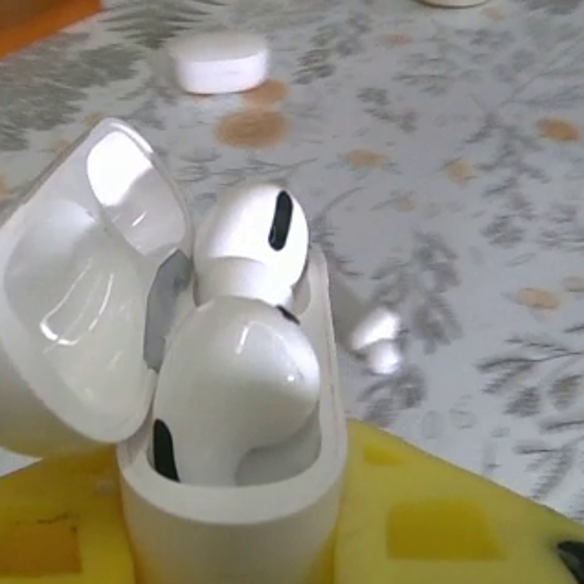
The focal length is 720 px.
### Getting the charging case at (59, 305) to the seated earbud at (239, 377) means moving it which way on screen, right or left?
right

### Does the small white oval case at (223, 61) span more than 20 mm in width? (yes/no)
Yes.

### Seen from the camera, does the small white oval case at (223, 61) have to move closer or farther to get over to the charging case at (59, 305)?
closer

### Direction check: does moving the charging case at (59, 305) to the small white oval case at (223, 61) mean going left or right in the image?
right

